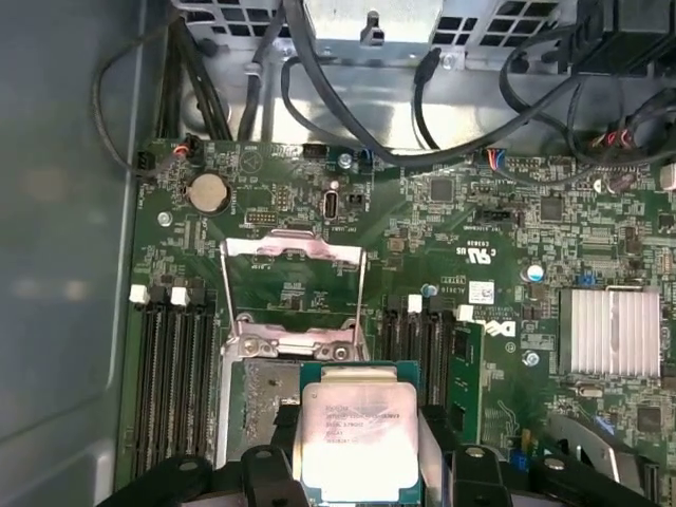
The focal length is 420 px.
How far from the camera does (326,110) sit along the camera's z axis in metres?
0.24

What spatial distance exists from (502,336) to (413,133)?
12.1cm

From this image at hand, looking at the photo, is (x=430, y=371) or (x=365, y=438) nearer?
(x=365, y=438)

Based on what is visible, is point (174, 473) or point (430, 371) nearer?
point (174, 473)

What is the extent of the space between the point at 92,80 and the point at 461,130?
7.36 inches

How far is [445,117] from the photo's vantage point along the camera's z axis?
9.38 inches

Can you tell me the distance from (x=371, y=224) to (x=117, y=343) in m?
0.14

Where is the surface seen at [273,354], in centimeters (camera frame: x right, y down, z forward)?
(-3.2, 4.9, 21.3)

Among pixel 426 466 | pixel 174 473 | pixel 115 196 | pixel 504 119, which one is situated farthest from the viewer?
pixel 504 119

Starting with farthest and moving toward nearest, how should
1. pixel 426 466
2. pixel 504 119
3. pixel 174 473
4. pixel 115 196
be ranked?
pixel 504 119, pixel 115 196, pixel 426 466, pixel 174 473

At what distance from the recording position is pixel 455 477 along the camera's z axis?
0.320ft

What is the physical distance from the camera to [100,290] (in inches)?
7.84

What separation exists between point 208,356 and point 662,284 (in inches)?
9.39

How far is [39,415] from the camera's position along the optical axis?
162mm

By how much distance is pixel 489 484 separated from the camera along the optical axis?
0.308 ft

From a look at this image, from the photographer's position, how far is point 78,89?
0.17 meters

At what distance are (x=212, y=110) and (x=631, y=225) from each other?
0.24 m

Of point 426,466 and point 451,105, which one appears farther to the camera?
point 451,105

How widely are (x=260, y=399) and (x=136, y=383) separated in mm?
65

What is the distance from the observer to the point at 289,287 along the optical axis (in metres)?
0.22

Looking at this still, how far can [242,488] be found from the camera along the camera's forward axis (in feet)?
0.33

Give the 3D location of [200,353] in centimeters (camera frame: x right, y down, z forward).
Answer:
(-7.0, 4.9, 21.5)

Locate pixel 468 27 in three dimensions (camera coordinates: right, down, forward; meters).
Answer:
(0.069, -0.120, 0.217)
